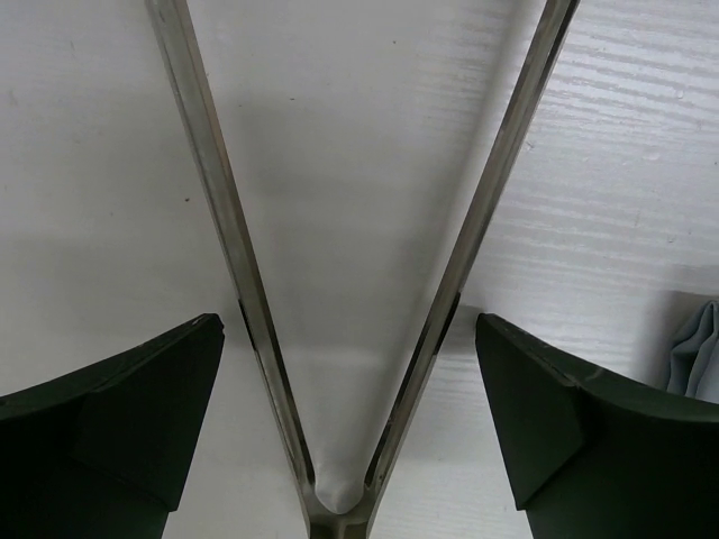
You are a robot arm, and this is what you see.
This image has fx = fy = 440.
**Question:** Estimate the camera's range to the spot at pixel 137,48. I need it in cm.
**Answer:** 13.0

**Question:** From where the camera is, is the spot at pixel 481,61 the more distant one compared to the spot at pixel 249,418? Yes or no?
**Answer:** No.

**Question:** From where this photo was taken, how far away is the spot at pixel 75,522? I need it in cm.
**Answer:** 7.9

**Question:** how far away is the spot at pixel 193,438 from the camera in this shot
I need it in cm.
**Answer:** 13.0

